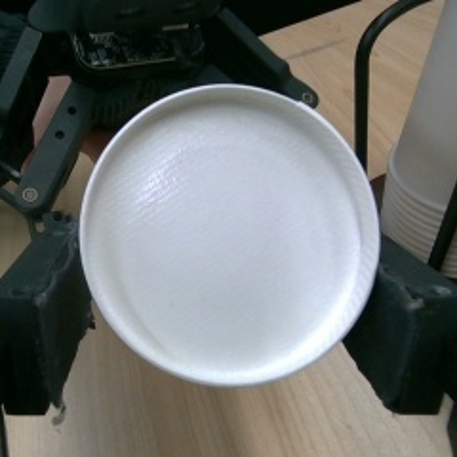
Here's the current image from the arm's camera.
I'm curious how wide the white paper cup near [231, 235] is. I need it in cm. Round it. about 5 cm
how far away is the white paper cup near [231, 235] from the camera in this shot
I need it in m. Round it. about 0.08 m
